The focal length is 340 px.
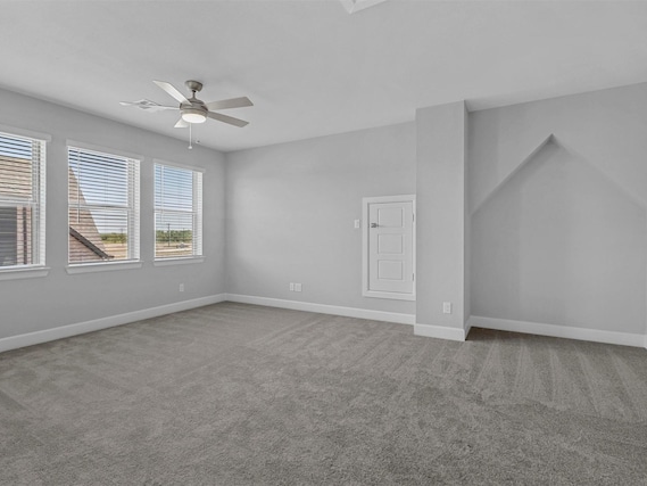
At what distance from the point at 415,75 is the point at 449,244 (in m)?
1.91

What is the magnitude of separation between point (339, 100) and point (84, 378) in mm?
3788

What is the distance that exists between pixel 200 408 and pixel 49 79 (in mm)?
3532

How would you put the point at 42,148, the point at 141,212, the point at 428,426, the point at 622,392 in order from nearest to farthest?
1. the point at 428,426
2. the point at 622,392
3. the point at 42,148
4. the point at 141,212

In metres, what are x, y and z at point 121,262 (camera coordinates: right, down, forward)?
(-2.83, 0.27, 4.75)

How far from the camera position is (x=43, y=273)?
3.95 m

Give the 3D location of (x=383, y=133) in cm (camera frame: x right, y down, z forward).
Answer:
(87, -158, 497)

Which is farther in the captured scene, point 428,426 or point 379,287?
point 379,287

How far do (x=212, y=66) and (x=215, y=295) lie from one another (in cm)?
415

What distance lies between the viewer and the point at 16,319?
12.2 ft

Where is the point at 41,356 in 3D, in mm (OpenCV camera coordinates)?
(-2886, 1164, 3462)

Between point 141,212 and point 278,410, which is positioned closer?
point 278,410

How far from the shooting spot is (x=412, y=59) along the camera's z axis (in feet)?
10.0

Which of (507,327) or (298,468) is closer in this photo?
(298,468)

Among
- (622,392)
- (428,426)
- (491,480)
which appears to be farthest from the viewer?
(622,392)

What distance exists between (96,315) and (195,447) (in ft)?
10.9

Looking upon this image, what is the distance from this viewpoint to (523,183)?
435cm

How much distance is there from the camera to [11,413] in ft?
7.80

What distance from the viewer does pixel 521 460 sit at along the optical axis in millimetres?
1927

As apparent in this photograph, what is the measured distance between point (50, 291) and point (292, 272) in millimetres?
3236

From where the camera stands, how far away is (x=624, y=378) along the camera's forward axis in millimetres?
2994

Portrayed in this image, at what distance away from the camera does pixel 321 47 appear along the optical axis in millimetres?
2838

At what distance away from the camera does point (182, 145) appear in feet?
18.4
